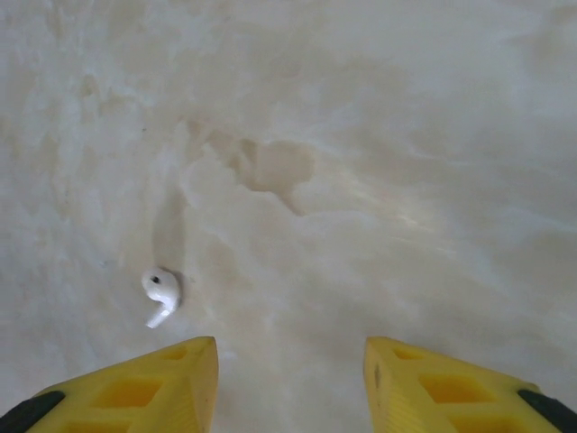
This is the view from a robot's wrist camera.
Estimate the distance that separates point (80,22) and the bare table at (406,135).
8.8 inches
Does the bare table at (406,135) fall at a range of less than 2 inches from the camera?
no
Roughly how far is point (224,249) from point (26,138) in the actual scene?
7.7 inches
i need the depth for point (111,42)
8.3 inches
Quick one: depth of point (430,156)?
5.0 inches
